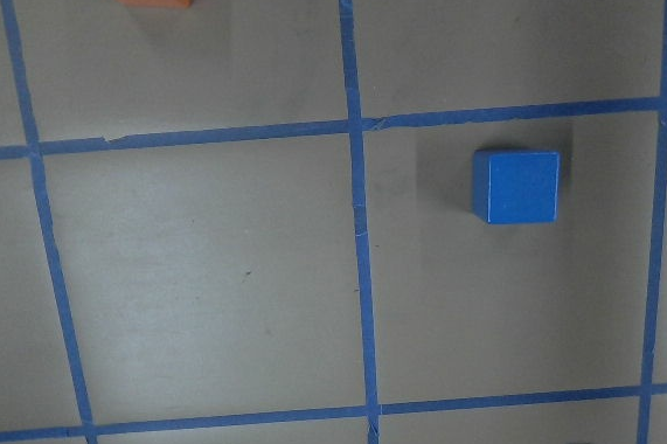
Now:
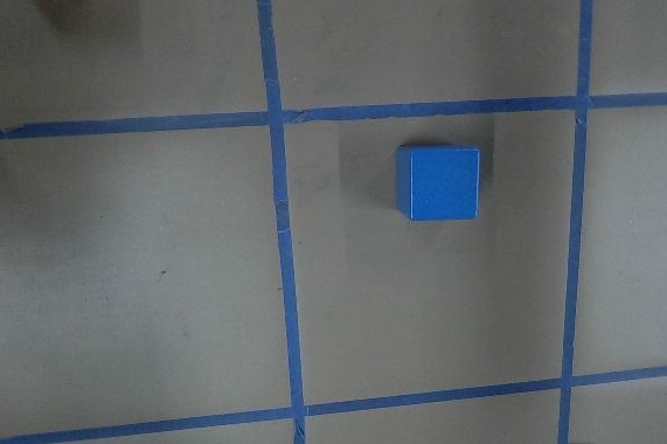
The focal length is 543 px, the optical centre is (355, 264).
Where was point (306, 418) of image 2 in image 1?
[380, 417]
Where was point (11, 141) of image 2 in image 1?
[113, 152]
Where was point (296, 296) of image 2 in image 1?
[372, 297]
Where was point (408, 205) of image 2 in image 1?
[484, 208]
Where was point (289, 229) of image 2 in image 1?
[366, 233]
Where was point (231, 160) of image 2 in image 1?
[313, 167]
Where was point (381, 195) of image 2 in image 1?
[457, 199]
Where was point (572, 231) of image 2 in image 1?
[654, 235]
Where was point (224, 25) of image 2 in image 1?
[308, 38]
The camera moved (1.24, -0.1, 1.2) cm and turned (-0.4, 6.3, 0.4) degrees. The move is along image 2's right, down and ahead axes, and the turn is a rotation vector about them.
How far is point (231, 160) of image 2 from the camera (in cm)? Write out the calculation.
Same point in image 1: (313, 167)
Lens distortion: small
Without the rotation = (313, 167) rotated by (0.4, -6.3, -0.4) degrees = (251, 162)
Disparity in x = 251 − 231 = 20 px
Pixels from centre = 251 − 355 = -104 px
Depth = (focal length × move right − pixels from centre × move ahead) ÷ disparity = (543 × 1.24 − (-104) × 1.2) ÷ 20 = (673.32 − (-124.8)) ÷ 20 = 798.12 ÷ 20 = 39.9 cm
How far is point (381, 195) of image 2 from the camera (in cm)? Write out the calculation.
Same point in image 1: (457, 199)
Lens distortion: small
Without the rotation = (457, 199) rotated by (0.4, -6.3, -0.4) degrees = (396, 196)
Disparity in x = 396 − 381 = 15 px
Pixels from centre = 396 − 355 = 41 px
Depth = (focal length × move right − pixels from centre × move ahead) ÷ disparity = (543 × 1.24 − 41 × 1.2) ÷ 15 = (673.32 − 49.2) ÷ 15 = 624.12 ÷ 15 = 41.6 cm
